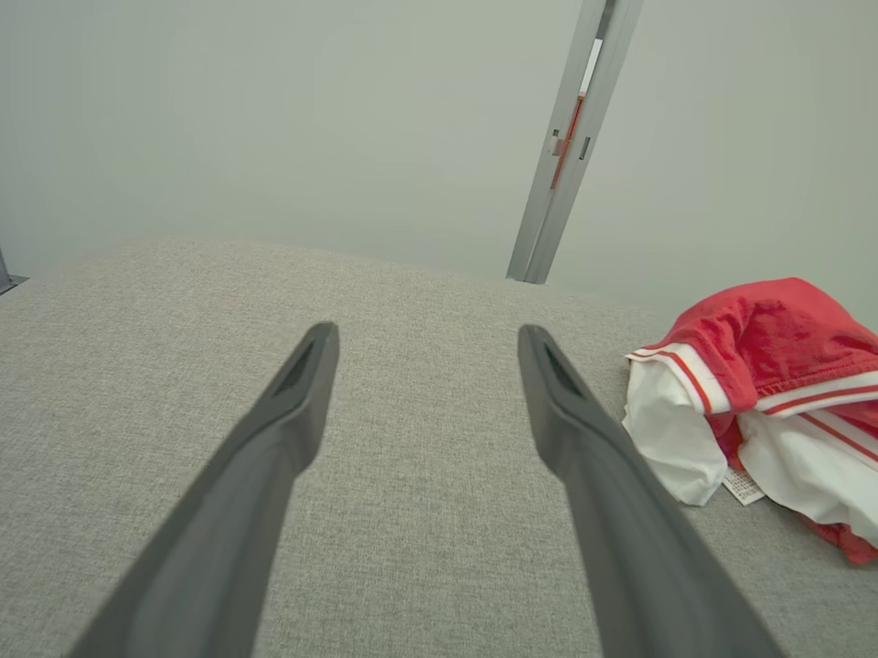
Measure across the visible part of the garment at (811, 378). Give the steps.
Actual size ≈ 11.9 cm
Edge pixels: (770, 497), (838, 304)
Size in pixels = √((838 − 770)² + (497 − 304)²) = 205 px
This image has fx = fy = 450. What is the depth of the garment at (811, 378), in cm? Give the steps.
Depth = focal length × actual size / size in pixels = 450 × 11.9 / 205 = 26.1 cm
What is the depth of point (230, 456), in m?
0.069
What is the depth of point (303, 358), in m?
0.094
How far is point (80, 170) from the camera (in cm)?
74.6
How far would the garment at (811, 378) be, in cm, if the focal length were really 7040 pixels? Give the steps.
Depth = focal length × actual size / size in pixels = 7040 × 11.9 / 205 = 408.7 cm
